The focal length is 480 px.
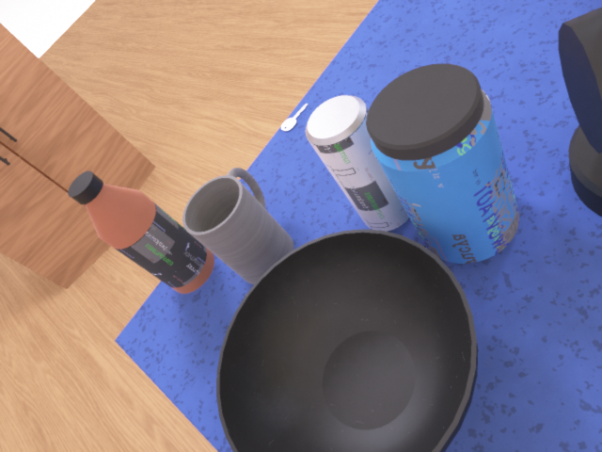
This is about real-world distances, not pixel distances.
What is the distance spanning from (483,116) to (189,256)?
33.4cm

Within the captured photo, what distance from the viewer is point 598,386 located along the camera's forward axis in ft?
1.035

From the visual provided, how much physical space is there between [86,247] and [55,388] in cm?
55.5

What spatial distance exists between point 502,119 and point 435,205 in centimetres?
18.9

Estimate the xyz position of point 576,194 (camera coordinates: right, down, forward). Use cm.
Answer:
(22.5, -2.6, 39.5)

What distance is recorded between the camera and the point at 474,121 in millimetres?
301

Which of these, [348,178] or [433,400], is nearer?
[433,400]

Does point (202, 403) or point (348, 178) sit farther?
point (202, 403)

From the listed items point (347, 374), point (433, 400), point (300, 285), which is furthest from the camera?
point (300, 285)

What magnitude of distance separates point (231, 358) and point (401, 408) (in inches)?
5.41

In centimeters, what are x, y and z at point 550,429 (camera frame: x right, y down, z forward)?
(16.3, 13.3, 31.5)

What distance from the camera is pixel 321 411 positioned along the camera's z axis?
1.280 ft

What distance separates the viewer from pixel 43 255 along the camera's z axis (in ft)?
6.216

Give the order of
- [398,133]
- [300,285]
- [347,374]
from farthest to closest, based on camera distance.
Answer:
[300,285], [347,374], [398,133]

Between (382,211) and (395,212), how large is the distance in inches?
0.55

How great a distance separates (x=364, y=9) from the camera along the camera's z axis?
83.38 inches

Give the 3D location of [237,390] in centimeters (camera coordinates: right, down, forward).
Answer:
(-5.0, 13.0, 38.2)

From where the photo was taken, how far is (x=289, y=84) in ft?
6.809

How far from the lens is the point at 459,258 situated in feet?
1.302

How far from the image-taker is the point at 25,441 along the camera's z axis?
163.3 cm

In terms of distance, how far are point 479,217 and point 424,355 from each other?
11.4cm

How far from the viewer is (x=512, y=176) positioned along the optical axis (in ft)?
1.420

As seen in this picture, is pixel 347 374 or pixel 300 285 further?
pixel 300 285
